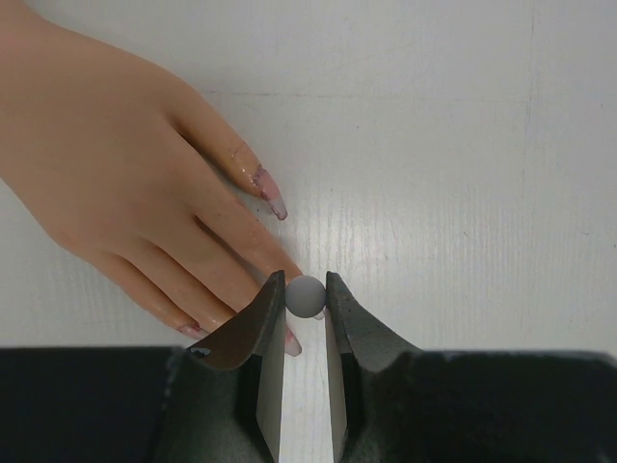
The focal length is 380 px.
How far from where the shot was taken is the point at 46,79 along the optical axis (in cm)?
13.9

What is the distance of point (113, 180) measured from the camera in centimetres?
14.7

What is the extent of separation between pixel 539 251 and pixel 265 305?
19.0 centimetres

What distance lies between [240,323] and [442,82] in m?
0.174

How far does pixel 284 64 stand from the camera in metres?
0.186

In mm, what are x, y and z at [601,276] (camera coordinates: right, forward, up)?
(182, 235, -24)

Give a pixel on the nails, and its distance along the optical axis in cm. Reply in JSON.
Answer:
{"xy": [271, 194], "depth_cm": 17.7}

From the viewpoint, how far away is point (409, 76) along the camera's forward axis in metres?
0.199

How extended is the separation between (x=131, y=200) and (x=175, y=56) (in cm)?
7.5

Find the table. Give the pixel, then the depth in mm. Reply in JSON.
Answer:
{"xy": [463, 193], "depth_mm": 211}

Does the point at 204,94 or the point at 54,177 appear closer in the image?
the point at 54,177

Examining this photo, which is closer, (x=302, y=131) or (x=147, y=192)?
(x=147, y=192)

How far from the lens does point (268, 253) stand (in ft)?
0.568

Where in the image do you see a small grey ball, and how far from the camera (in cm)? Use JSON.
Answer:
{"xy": [306, 297], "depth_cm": 13.2}

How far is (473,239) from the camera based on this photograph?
0.215 metres

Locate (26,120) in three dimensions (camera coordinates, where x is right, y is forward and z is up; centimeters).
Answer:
(-10.5, 13.9, 4.3)

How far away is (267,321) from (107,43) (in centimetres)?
13.9

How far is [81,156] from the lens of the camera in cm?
14.4

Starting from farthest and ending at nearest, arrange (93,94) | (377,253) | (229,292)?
(377,253) > (229,292) > (93,94)

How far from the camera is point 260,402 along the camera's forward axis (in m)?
0.063
